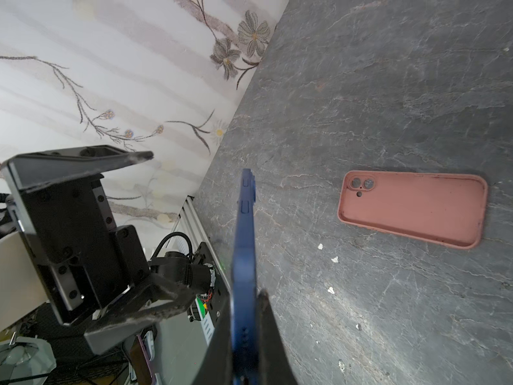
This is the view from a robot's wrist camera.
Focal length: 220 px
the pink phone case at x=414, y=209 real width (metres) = 0.075
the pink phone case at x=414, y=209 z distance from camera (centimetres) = 26.8
